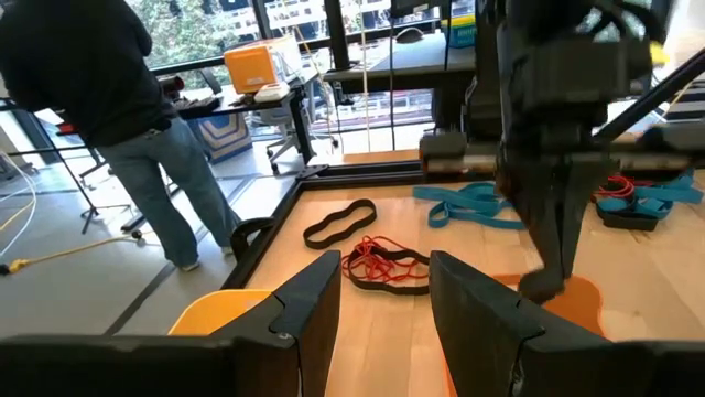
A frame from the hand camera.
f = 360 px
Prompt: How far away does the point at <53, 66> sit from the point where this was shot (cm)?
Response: 124.5 cm

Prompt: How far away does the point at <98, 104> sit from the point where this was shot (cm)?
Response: 134.7 cm

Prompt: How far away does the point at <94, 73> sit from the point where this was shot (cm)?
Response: 129.4 cm

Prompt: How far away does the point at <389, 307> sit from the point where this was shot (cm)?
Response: 43.1 cm

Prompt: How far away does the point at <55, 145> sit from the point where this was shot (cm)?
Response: 350.9 cm

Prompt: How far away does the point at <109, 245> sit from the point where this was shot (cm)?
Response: 242.1 cm

